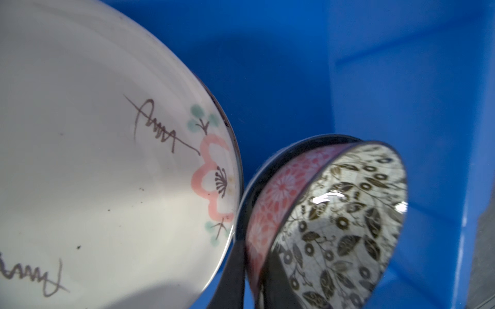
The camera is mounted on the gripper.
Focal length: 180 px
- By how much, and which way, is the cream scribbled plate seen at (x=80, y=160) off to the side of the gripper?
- 0.096 m left.
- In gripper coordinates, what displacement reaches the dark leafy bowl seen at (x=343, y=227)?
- 0.073 m right, then 0.022 m down, then 0.035 m forward.
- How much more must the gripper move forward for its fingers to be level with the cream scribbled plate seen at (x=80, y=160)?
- Roughly 0.027 m.
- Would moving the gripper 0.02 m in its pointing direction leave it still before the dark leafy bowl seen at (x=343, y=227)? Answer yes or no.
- Yes.
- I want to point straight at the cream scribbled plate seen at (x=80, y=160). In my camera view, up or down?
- Up.
